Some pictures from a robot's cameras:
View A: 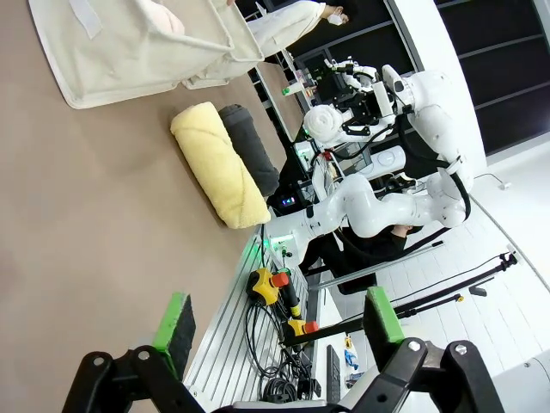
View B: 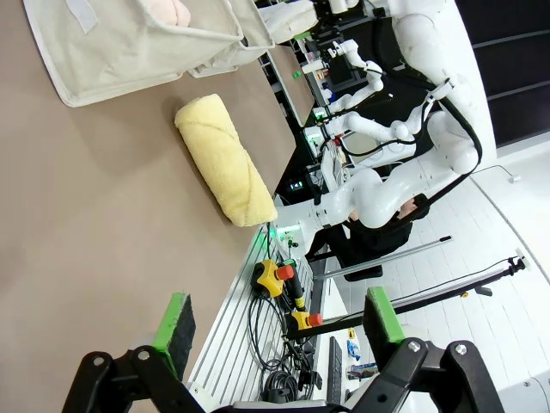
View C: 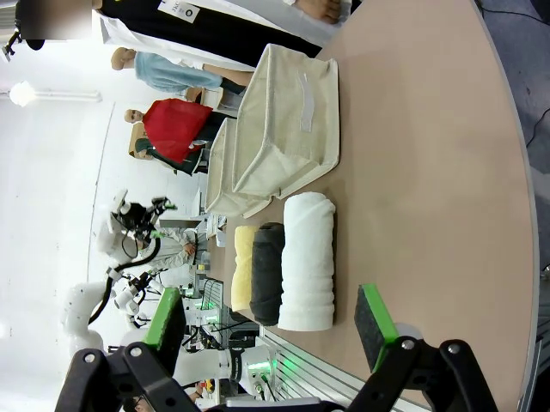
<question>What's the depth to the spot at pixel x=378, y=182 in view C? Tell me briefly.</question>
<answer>I'd estimate 40.0 cm.</answer>
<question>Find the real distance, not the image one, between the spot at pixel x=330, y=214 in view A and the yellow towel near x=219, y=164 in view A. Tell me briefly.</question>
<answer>The distance is about 62.2 cm.</answer>
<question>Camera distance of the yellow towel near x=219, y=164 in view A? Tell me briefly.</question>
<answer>I'd say 47.1 cm.</answer>
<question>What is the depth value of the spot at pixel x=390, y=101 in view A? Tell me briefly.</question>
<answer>The depth is 66.0 cm.</answer>
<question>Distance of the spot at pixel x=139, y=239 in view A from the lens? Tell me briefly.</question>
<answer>Depth: 33.0 cm.</answer>
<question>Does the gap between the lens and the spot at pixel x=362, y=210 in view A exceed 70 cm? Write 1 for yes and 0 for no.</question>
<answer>1</answer>
